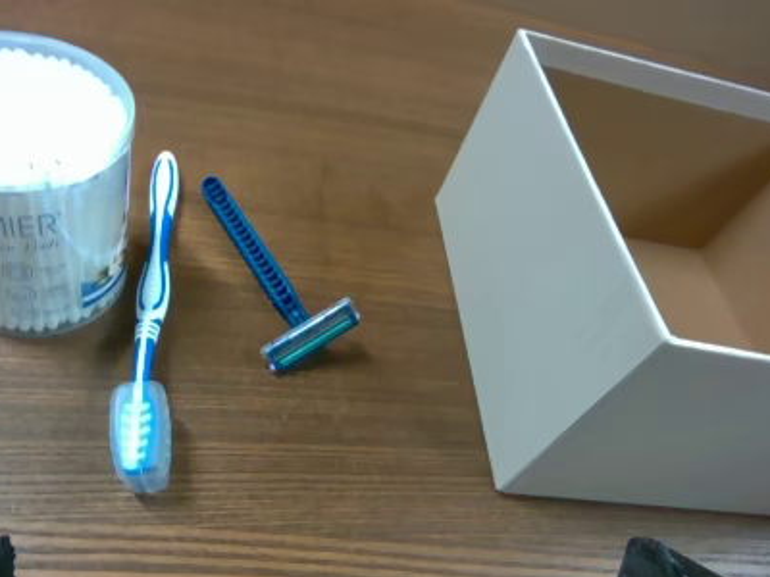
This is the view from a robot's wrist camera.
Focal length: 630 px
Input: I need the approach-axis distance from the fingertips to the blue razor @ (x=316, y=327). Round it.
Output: Approx. 7 inches.
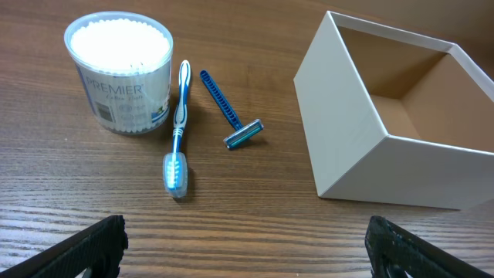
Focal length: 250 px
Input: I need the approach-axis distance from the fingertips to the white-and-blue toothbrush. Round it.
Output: Approx. 4 inches.
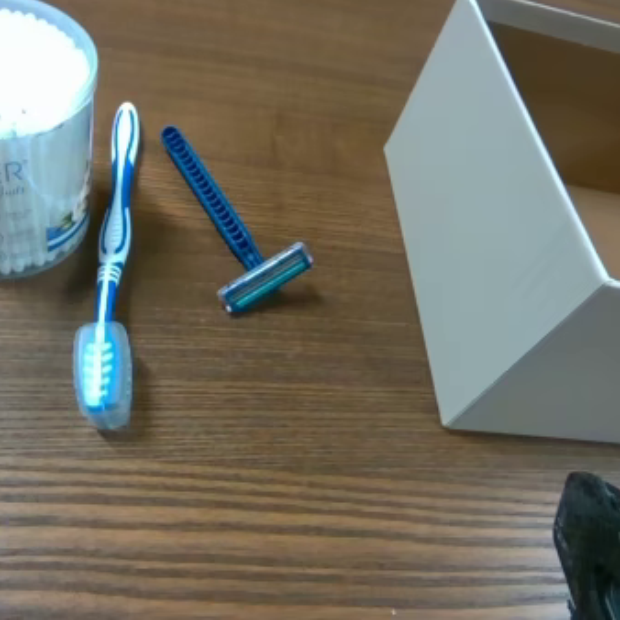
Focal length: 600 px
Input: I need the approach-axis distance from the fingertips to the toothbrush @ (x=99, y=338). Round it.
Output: Approx. 4 inches.
